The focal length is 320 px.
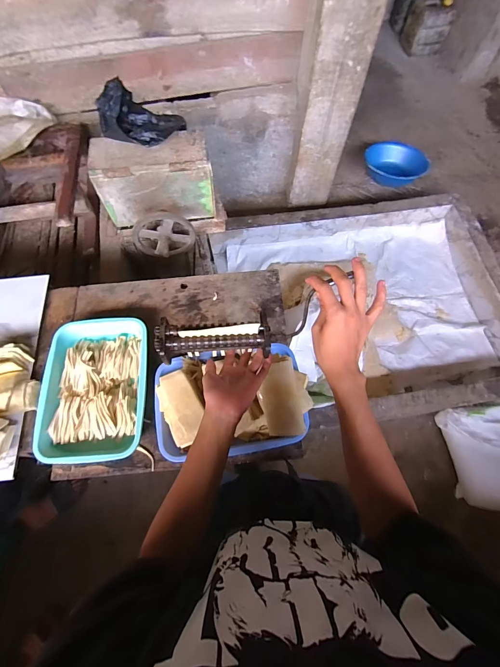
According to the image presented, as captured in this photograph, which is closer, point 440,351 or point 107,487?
point 107,487

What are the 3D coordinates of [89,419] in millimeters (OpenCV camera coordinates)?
(-340, 182, 669)

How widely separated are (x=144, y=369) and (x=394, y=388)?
1285 millimetres

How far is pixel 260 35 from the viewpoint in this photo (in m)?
1.369

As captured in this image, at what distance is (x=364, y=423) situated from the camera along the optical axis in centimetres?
43.3

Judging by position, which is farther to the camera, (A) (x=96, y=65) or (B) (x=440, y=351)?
(B) (x=440, y=351)

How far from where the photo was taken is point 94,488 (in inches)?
55.23

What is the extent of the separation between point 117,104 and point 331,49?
0.913m

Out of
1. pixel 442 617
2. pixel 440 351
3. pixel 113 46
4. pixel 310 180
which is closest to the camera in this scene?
pixel 442 617

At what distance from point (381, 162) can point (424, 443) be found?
1877 mm

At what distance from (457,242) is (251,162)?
1.259 metres

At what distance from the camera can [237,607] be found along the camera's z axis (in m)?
0.270

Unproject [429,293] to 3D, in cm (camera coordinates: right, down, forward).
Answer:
(104.4, -23.4, 184.0)

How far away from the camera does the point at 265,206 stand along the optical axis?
2109 millimetres

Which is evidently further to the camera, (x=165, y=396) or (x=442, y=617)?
(x=165, y=396)

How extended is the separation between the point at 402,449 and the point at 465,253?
113.9cm

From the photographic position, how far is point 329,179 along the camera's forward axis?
6.053 ft

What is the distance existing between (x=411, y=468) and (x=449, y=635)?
1.420 m

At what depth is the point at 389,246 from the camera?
6.189 feet

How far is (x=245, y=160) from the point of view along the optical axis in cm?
180.7

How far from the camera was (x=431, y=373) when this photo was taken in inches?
62.90

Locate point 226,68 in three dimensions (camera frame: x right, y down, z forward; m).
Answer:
(-0.107, -1.218, 1.454)

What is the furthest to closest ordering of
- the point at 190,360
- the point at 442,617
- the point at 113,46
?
the point at 113,46, the point at 190,360, the point at 442,617
